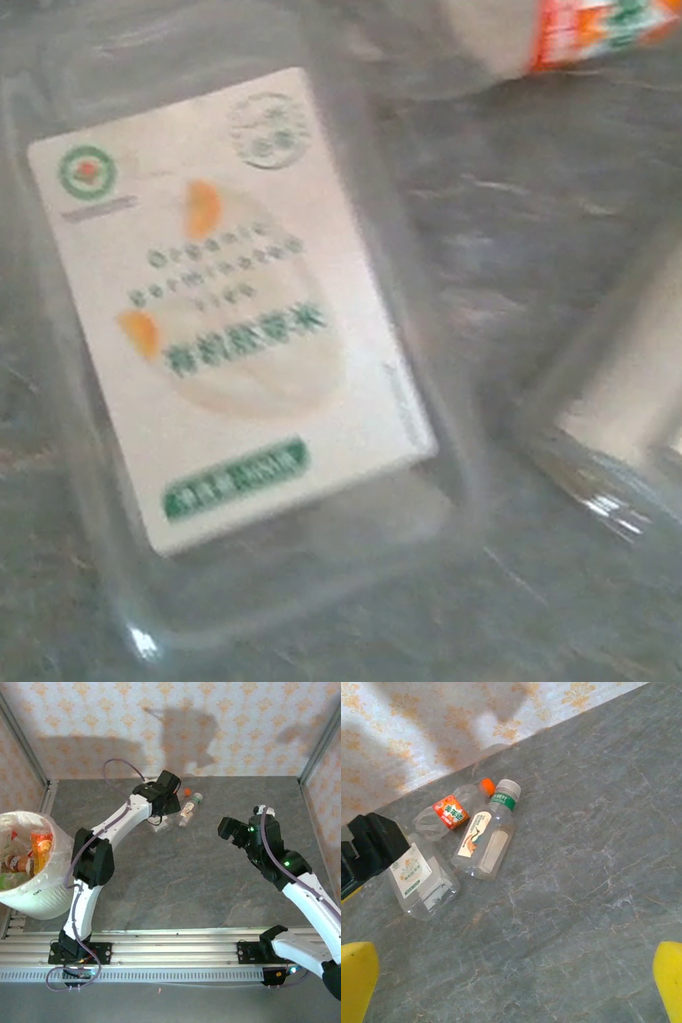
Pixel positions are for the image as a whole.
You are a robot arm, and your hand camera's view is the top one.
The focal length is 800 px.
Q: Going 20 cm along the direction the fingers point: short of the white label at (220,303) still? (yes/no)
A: no
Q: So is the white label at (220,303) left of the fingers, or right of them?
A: left
